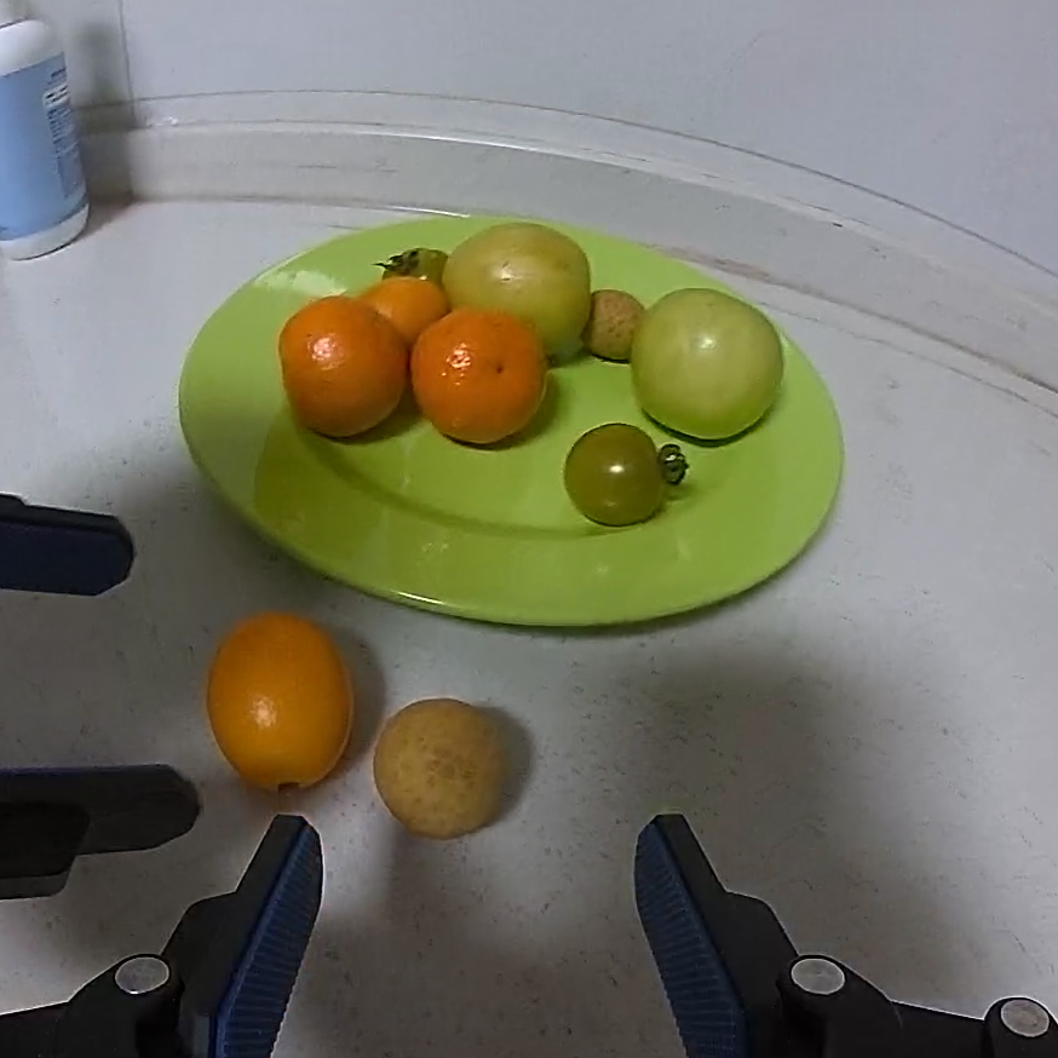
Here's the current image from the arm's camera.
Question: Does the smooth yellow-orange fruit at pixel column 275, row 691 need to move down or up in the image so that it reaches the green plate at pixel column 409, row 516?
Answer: up

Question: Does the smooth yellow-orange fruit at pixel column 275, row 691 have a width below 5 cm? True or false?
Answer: True.

